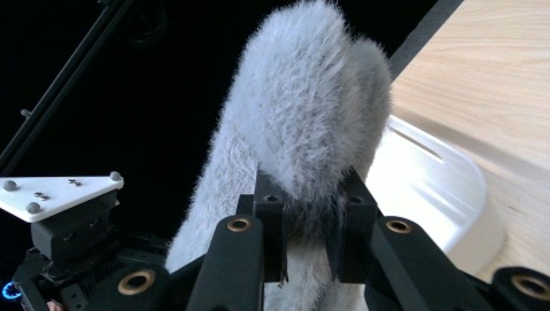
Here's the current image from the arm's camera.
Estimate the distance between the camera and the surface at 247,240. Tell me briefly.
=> Roughly 6.4 cm from the viewpoint.
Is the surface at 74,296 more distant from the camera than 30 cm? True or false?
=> False
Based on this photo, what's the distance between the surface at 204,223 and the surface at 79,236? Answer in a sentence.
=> The distance is about 14.6 cm.
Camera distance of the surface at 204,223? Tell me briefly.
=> Approximately 11.9 cm.
